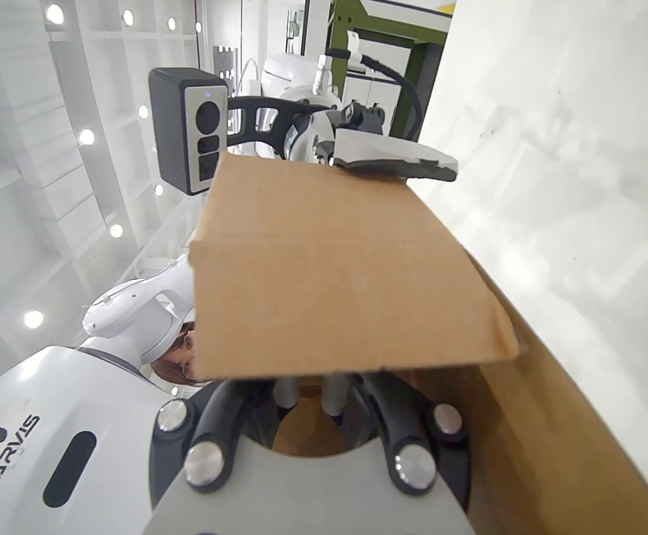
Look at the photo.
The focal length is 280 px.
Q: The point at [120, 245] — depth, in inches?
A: Approximately 192.1 inches.
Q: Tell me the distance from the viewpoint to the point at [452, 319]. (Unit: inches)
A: The camera is 2.7 inches from the point at [452, 319].
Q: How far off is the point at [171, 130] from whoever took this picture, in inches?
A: 6.1 inches or so.
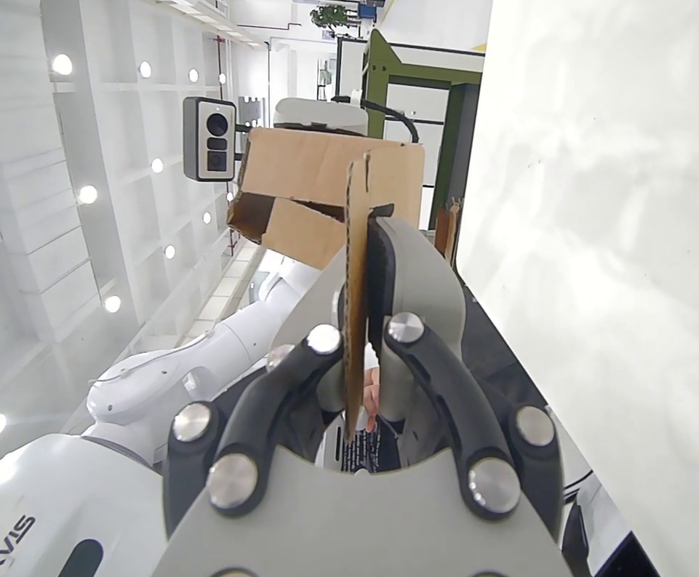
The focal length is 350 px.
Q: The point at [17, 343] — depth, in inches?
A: Approximately 159.2 inches.
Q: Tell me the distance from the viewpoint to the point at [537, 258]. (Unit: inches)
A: The camera is 15.6 inches from the point at [537, 258].
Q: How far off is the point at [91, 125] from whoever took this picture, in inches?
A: 166.4 inches or so.
